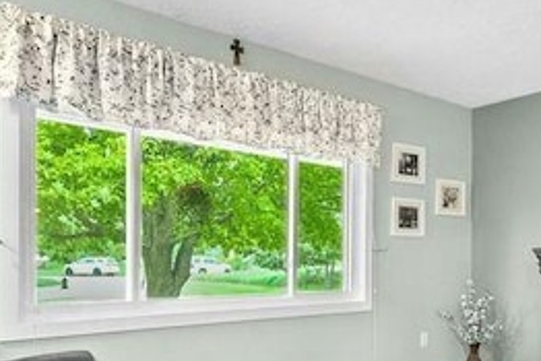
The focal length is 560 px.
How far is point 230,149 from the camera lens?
393 cm

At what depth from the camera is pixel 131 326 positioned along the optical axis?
11.0ft

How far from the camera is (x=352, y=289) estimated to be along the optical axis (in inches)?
169

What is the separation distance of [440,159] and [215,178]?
83.1 inches

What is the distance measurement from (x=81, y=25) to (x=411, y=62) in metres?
2.12

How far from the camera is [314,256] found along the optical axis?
422cm

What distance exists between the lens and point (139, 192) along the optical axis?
11.8 ft

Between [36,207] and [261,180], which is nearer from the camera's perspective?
[36,207]

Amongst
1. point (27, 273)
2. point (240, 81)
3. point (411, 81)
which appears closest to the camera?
point (27, 273)

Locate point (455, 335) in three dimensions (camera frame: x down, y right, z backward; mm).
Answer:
(1400, 1674, -4722)

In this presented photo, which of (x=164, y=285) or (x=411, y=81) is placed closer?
(x=164, y=285)

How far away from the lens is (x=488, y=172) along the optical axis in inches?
193

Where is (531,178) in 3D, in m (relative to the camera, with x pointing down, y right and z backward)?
(-0.03, 2.24, -4.49)

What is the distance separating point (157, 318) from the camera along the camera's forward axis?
3.46 metres

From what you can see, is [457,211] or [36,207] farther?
[457,211]

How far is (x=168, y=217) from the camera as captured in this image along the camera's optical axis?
146 inches

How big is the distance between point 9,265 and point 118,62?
1.21 meters

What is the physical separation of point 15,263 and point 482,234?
365 cm

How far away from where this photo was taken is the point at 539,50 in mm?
3701

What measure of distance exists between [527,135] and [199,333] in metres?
3.15

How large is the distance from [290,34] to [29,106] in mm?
1545

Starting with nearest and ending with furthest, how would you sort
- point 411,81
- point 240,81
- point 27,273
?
point 27,273 < point 240,81 < point 411,81

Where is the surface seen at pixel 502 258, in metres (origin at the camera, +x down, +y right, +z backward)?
(0.69, 2.07, -4.65)
